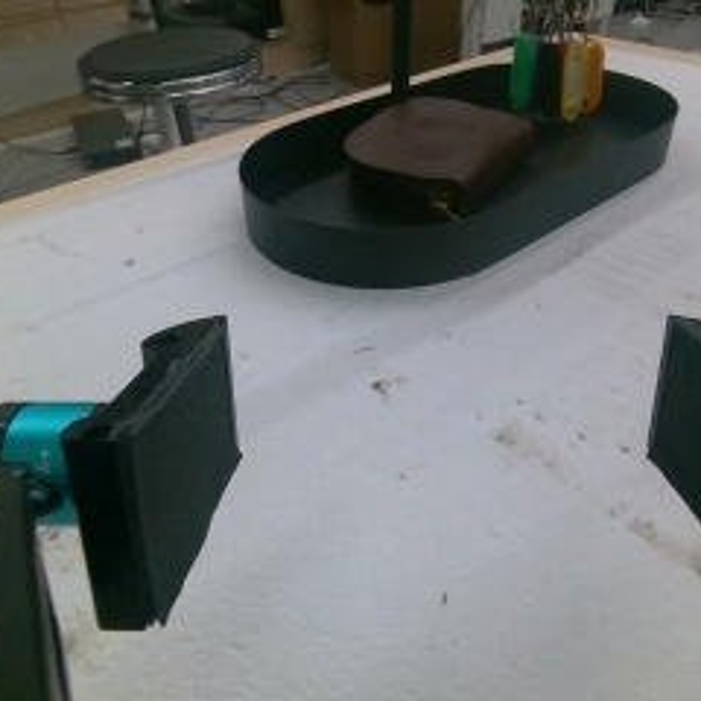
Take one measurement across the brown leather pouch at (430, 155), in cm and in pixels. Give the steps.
Actual size: about 10.5 cm
Edge pixels: (345, 147), (522, 165)
Size in the image = sqrt((522 - 345)^2 + (165 - 147)^2) = 178 px
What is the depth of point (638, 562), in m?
0.179
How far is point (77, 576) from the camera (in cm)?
17.9
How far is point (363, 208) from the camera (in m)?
0.349
